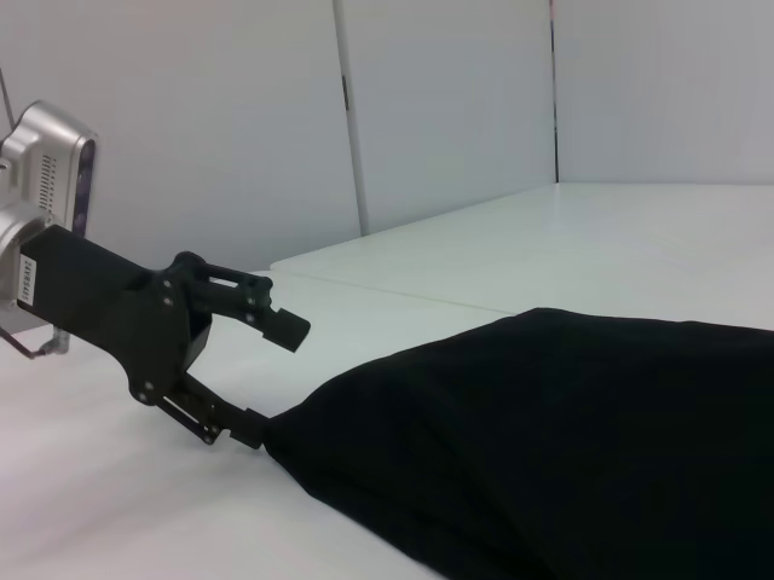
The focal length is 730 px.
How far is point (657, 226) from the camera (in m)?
0.851
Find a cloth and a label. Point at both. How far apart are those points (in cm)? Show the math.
Cloth: pixel (541, 444), depth ≈ 37.9 cm
Label: pixel (28, 266), depth ≈ 38.8 cm
Offset in the image plane ≈ 28.3 cm
Depth offset = 38.8 - 37.9 = 0.9 cm
Distance = √(offset in the image plane² + depth offset²) = √(28.3² + 0.9²) = 28.3 cm
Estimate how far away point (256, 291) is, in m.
0.387
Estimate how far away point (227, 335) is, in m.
0.629
